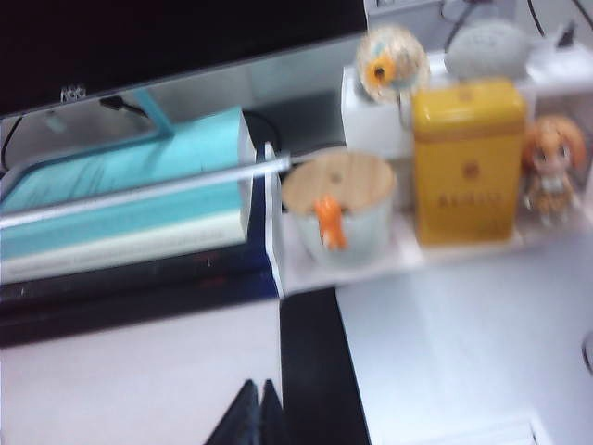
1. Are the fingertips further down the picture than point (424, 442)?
No
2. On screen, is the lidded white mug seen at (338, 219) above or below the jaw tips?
Above
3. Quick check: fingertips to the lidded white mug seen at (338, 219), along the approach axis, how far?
22.4 cm
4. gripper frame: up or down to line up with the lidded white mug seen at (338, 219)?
Down
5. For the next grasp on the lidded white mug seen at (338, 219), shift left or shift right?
Right
